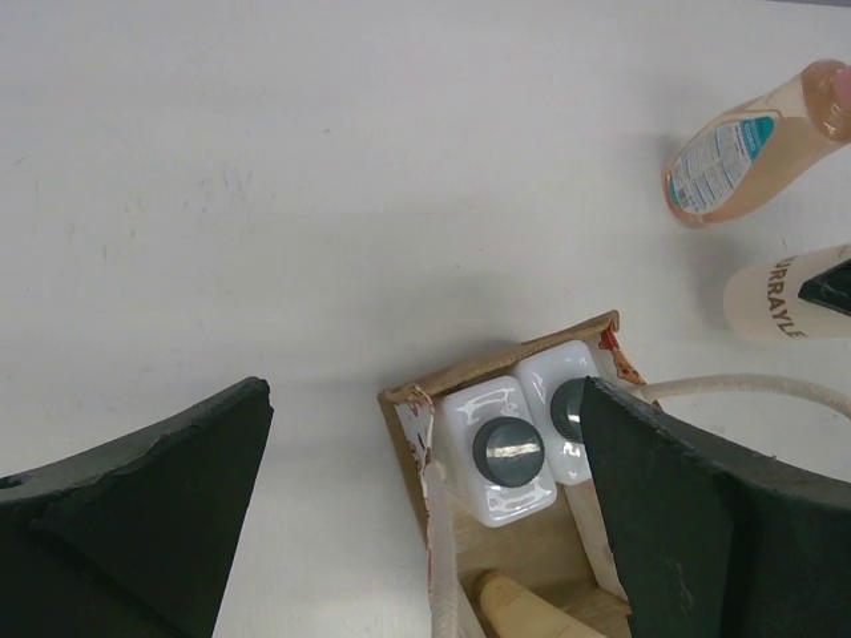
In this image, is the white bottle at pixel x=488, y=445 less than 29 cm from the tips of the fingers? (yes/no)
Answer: Yes
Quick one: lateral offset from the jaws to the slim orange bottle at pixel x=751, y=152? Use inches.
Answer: Probably 10.0 in right.
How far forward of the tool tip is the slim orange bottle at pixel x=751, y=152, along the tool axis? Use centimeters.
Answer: Approximately 28.8 cm.
